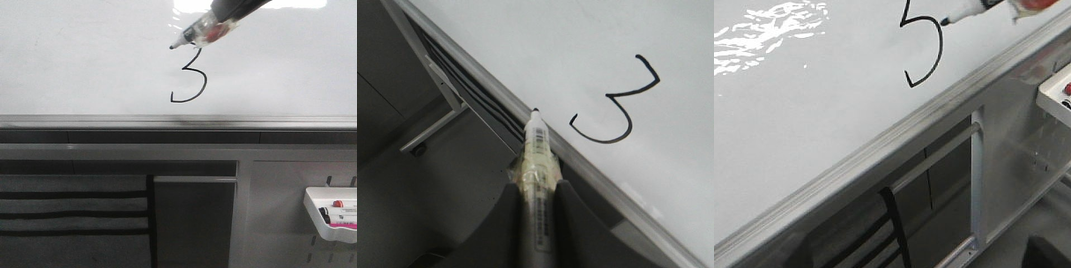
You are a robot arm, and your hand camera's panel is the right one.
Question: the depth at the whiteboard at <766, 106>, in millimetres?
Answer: about 307 millimetres

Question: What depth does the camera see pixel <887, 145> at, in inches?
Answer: about 13.7 inches

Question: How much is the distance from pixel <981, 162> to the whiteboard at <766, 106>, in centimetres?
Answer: about 31.3 centimetres

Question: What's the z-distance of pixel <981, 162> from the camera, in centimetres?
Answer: about 54.3 centimetres

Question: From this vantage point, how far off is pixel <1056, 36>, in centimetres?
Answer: about 42.0 centimetres

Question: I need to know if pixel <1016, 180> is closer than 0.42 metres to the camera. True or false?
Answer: false

